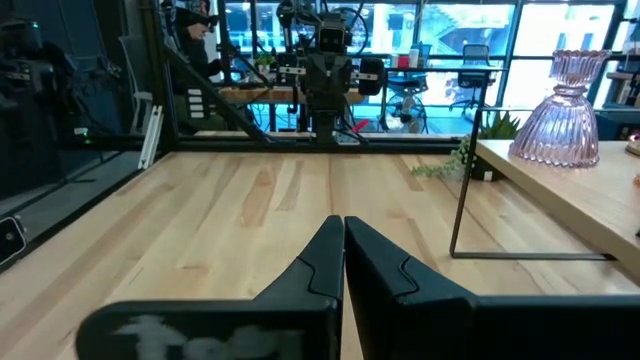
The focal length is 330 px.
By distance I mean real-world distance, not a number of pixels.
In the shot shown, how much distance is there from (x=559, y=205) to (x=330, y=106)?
0.55 metres

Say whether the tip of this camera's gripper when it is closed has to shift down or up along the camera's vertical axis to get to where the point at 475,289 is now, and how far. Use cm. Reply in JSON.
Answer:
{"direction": "down", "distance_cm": 10.0}

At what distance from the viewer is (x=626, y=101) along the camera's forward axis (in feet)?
10.80

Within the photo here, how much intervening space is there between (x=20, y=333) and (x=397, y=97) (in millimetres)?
4157

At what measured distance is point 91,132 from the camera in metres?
0.79

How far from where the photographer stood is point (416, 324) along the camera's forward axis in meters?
0.05

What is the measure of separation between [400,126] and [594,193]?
352.3 centimetres

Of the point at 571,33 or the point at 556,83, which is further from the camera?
the point at 571,33

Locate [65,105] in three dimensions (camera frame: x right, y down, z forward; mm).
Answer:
(-569, -162, 725)

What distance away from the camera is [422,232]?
1.467 feet

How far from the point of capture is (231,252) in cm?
40.2

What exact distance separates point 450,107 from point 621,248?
4.97 m

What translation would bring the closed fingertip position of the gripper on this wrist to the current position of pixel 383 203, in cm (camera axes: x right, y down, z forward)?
(9.5, 2.4, 41.8)

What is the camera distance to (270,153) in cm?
75.8

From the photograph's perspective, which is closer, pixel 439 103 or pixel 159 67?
pixel 159 67

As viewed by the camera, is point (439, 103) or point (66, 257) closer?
point (66, 257)

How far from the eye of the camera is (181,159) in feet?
2.35

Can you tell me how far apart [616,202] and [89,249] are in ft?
1.72

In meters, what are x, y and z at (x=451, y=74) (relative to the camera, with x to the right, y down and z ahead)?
(1.875, -1.448, 4.557)

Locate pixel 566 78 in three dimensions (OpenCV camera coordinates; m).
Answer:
(0.210, -0.084, 0.272)

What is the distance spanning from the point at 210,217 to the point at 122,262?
130mm

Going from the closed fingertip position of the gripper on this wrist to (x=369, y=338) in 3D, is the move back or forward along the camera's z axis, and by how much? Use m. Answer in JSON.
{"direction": "back", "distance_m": 0.030}

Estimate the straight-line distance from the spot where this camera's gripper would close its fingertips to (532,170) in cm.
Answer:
22.5

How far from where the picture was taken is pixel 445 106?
15.422 feet

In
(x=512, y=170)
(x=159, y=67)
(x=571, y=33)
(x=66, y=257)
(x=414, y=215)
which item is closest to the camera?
(x=512, y=170)

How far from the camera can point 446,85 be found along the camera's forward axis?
4605 millimetres

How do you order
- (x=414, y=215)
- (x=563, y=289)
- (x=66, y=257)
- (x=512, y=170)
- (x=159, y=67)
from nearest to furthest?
(x=512, y=170)
(x=563, y=289)
(x=66, y=257)
(x=414, y=215)
(x=159, y=67)
